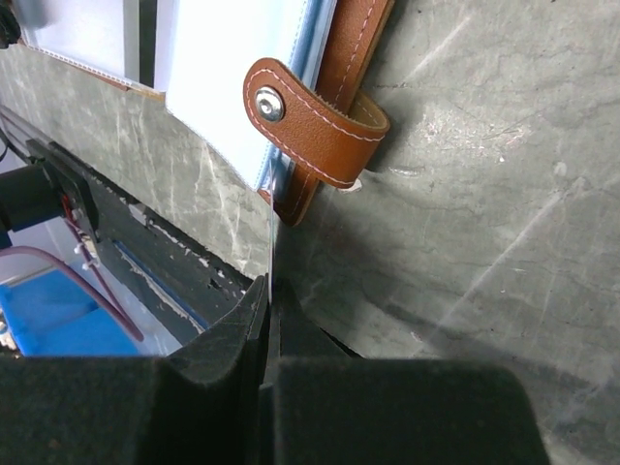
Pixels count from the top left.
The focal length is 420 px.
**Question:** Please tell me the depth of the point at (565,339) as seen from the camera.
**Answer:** 10.0 cm

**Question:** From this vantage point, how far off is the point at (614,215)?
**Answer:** 8.2 cm

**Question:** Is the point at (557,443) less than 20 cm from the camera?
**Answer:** yes

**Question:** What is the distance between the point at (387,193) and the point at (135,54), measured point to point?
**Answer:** 11.1 cm

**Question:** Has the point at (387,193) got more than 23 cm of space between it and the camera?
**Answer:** no

